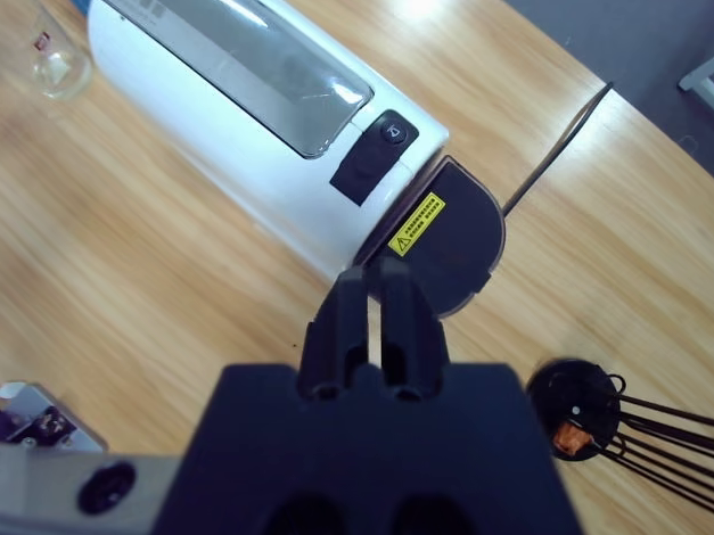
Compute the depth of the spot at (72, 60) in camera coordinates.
399 millimeters.
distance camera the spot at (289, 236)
226 millimeters.
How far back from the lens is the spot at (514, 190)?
400 millimeters.
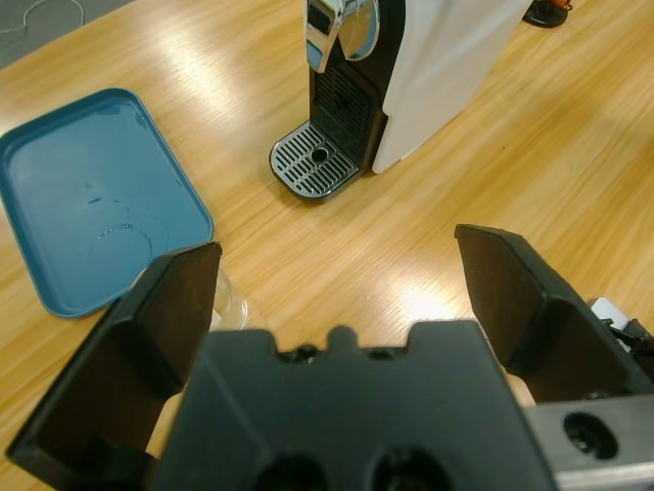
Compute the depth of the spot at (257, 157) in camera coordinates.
354 millimeters.
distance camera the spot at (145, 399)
80 millimeters.
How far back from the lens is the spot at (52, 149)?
329 millimeters.
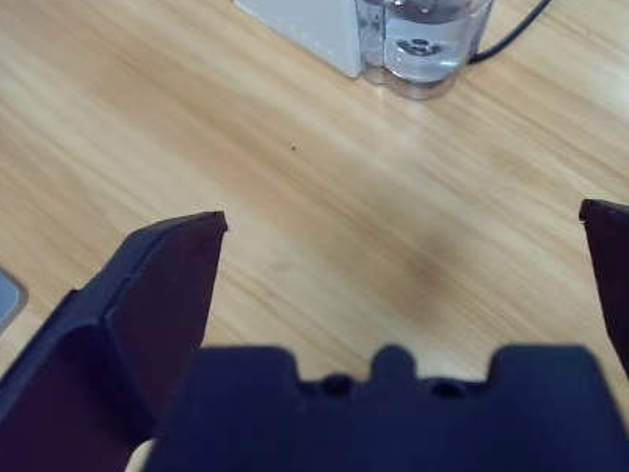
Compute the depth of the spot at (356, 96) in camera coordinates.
367 millimeters.
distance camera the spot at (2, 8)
432 millimeters.
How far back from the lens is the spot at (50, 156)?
388 millimeters.
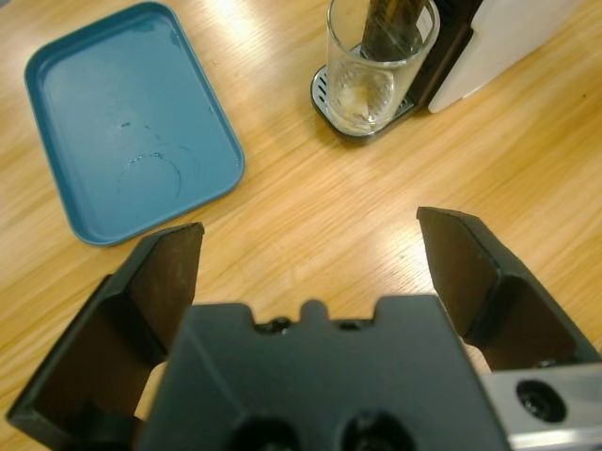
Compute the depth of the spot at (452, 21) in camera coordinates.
182 millimeters.
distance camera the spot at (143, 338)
81 millimeters.
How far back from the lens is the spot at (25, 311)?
250 millimeters.
